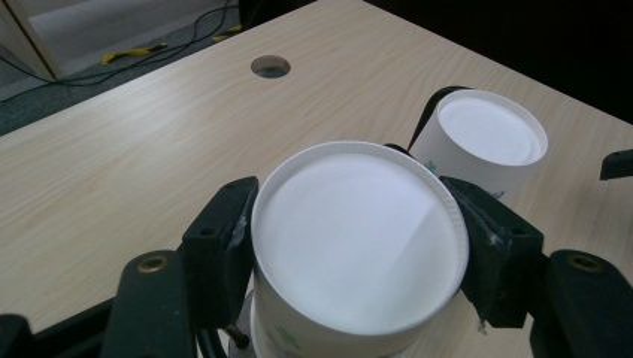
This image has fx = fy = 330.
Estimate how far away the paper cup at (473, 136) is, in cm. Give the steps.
Physical span ≈ 5.0 cm
Edge pixels: (434, 112), (529, 171)
Span in the image = sqrt((529 - 434)^2 + (171 - 112)^2) = 112 px
Depth = focal length * physical span / span in the image = 330 * 5.0 / 112 = 14.7 cm
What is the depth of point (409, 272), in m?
0.08
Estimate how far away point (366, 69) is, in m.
0.42
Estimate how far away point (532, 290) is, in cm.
7.0
